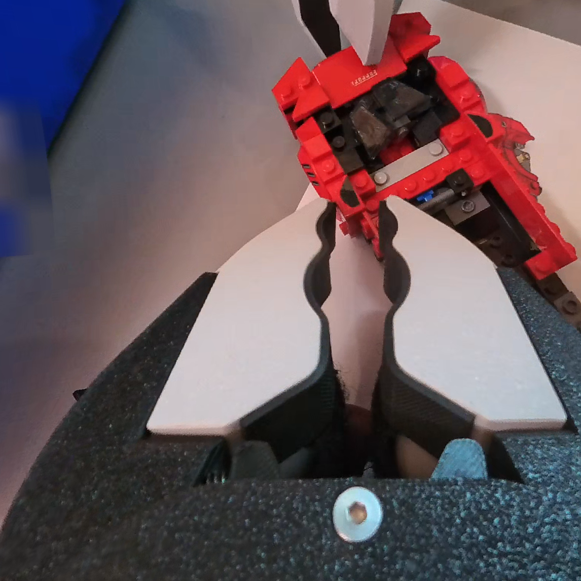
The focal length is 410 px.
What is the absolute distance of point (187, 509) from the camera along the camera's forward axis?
0.058m

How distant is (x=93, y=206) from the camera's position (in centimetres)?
18.9

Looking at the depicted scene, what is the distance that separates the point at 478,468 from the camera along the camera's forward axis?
58mm

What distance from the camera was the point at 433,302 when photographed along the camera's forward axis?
8.3 cm

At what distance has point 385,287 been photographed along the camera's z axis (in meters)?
0.109

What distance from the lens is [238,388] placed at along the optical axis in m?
0.075

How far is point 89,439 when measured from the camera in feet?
0.238

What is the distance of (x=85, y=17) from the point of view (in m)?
0.178

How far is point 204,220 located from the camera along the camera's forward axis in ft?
0.581

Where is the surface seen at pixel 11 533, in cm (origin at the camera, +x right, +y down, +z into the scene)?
(-3.4, 2.9, 6.4)

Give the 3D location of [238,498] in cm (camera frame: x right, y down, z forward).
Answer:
(-0.5, 2.5, 5.8)
